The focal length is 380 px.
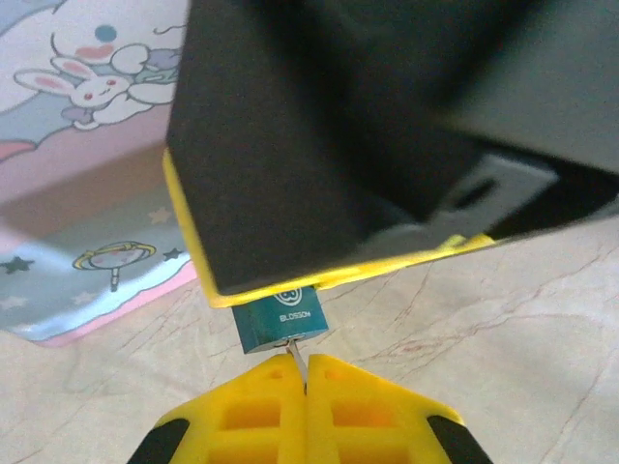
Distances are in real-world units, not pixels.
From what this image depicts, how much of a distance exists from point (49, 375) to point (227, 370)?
0.06 meters

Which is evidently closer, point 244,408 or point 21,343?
point 244,408

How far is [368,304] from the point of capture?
0.474 ft

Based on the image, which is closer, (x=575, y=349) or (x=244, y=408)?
(x=244, y=408)

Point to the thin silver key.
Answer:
(297, 359)

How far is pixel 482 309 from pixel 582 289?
0.04m

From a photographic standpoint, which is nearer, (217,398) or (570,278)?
(217,398)

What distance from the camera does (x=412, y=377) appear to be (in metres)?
0.13

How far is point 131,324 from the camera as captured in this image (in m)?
0.14

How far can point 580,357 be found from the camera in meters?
0.14

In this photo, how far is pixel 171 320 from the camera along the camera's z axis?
140 mm

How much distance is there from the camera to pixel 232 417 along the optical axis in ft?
0.23

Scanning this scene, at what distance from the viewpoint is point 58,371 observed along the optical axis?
130 mm

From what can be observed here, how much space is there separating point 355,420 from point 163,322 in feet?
0.30

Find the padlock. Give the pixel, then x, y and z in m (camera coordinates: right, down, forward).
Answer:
(280, 322), at (-0.005, 0.021, 0.091)

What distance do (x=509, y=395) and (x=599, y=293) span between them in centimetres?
5.9

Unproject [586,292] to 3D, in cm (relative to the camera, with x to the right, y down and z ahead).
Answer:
(11.2, 2.3, 14.9)

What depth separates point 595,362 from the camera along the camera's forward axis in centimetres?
13.5

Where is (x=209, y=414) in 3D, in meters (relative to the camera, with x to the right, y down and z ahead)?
(-0.016, 0.031, 0.065)
